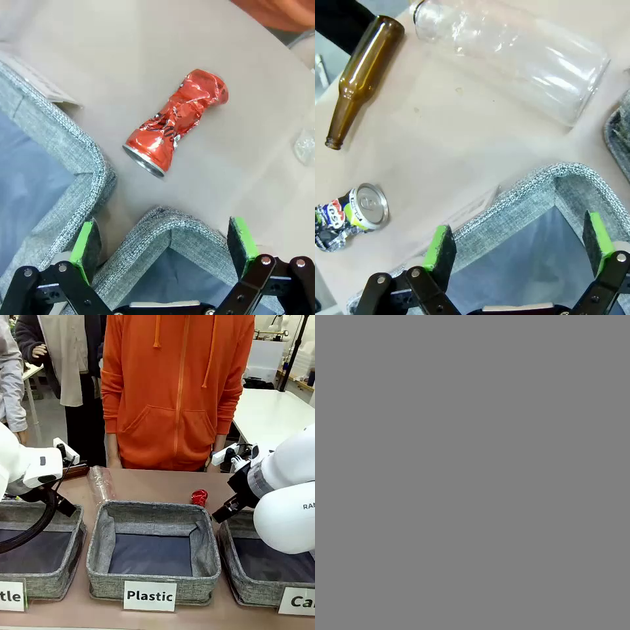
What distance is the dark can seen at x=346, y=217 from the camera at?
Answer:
0.258 metres.
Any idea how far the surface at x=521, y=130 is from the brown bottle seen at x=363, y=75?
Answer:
0.210 metres.
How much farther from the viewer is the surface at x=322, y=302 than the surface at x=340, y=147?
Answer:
1.282 metres.
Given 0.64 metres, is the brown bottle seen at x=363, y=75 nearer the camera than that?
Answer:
Yes.
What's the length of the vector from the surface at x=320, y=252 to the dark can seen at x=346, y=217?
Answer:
0.153 metres.
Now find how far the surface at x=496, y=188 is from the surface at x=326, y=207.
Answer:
0.224 metres.
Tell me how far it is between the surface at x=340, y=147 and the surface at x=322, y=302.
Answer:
2.211 metres.
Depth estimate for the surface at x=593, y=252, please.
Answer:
0.103 metres.
